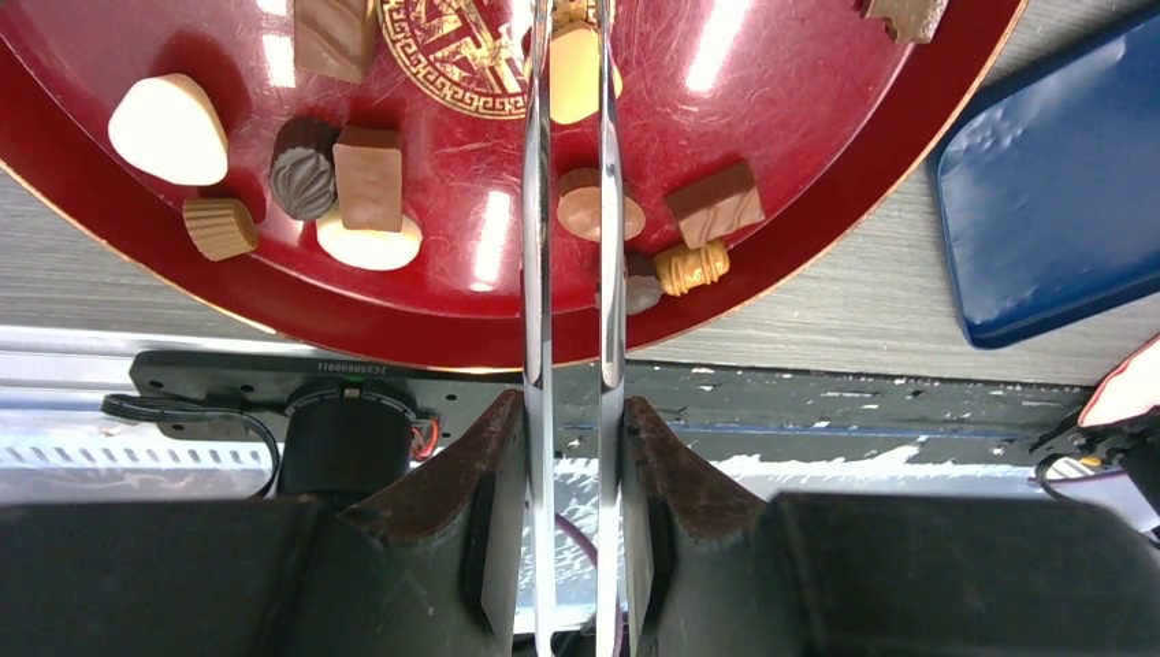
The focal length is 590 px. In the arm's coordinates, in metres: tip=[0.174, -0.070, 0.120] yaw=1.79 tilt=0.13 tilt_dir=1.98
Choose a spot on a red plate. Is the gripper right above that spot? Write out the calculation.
Red plate: pixel (774, 82)
Where the gripper would land: (534, 163)
Gap right in the image ≈ 0.086 m
Gap up in the image ≈ 0.027 m
Image right, in the arm's axes = (cos(yaw), sin(yaw)) = (cos(1.79), sin(1.79)) = (-0.217, 0.976)
Image up, in the arm's axes = (-sin(yaw), cos(yaw)) = (-0.976, -0.217)
Move = gap right · image right + gap up · image up = 0.086 · (-0.217, 0.976) + 0.027 · (-0.976, -0.217) = (-0.045, 0.078) m
Goal = tip + move = (0.174, -0.070) + (-0.045, 0.078) = (0.129, 0.008) m
Length of the move = √((-0.045)² + 0.078²) = 0.090 m
Lined up (within 0.02 m)? 0.090 ≥ 0.02, so no
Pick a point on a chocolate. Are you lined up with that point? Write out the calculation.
Chocolate: pixel (304, 192)
Where the gripper would land: (534, 163)
Gap right in the image ≈ -0.080 m
Gap up in the image ≈ 0.005 m (measured in the arm's xy plane; from this camera angle, the point appears below the landing spot)
Image right, in the arm's axes = (cos(yaw), sin(yaw)) = (cos(1.79), sin(1.79)) = (-0.217, 0.976)
Image up, in the arm's axes = (-sin(yaw), cos(yaw)) = (-0.976, -0.217)
Move = gap right · image right + gap up · image up = -0.080 · (-0.217, 0.976) + 0.005 · (-0.976, -0.217) = (0.012, -0.079) m
Goal = tip + move = (0.174, -0.070) + (0.012, -0.079) = (0.186, -0.149) m
Length of the move = √(0.012² + (-0.079)²) = 0.080 m
Lined up (within 0.02 m)? 0.080 ≥ 0.02, so no
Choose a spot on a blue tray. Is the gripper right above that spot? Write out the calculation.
Blue tray: pixel (1045, 163)
Where the gripper would land: (534, 163)
Gap right in the image ≈ 0.216 m
Gap up in the image ≈ -0.014 m
Image right, in the arm's axes = (cos(yaw), sin(yaw)) = (cos(1.79), sin(1.79)) = (-0.217, 0.976)
Image up, in the arm's axes = (-sin(yaw), cos(yaw)) = (-0.976, -0.217)
Move = gap right · image right + gap up · image up = 0.216 · (-0.217, 0.976) + (-0.014) · (-0.976, -0.217) = (-0.033, 0.214) m
Goal = tip + move = (0.174, -0.070) + (-0.033, 0.214) = (0.141, 0.144) m
Length of the move = √((-0.033)² + 0.214²) = 0.217 m
Lined up (within 0.02 m)? 0.217 ≥ 0.02, so no
